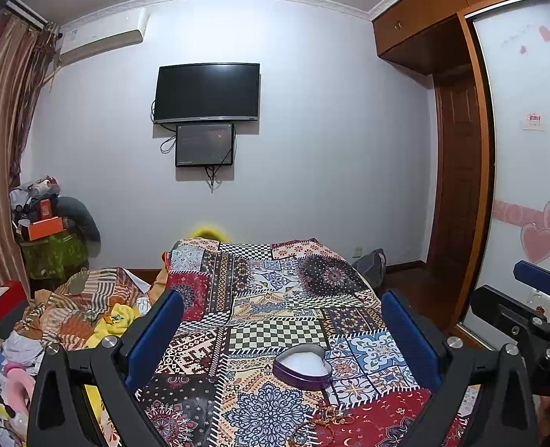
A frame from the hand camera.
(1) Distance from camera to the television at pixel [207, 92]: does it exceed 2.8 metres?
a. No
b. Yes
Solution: a
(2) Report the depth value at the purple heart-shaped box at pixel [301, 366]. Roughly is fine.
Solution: 0.4 metres
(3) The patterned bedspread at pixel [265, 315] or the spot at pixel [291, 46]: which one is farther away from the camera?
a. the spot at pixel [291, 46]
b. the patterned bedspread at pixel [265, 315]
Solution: a
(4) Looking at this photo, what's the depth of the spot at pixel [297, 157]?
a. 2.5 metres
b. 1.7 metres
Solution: b
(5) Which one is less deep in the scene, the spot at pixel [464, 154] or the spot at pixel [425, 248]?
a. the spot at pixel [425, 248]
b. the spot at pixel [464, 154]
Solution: b
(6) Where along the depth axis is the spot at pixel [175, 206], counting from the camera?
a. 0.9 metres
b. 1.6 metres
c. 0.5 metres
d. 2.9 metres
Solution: b
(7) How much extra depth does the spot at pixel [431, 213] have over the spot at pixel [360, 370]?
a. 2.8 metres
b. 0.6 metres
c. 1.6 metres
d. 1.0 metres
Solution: c
